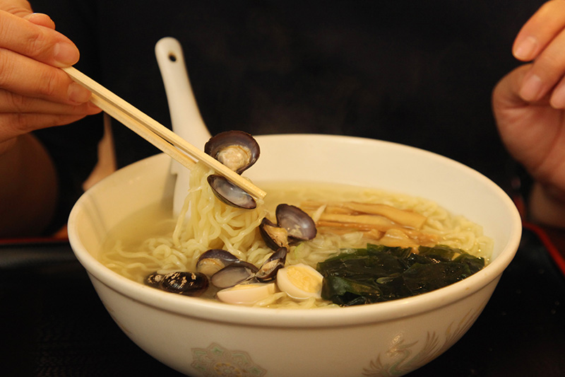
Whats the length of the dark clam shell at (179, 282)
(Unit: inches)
1.1 in
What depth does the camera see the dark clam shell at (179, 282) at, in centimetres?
29.5 cm
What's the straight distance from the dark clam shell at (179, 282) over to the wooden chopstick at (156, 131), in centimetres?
7.5 cm
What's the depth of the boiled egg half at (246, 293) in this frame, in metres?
0.286 m
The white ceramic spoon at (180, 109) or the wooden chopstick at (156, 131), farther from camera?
The white ceramic spoon
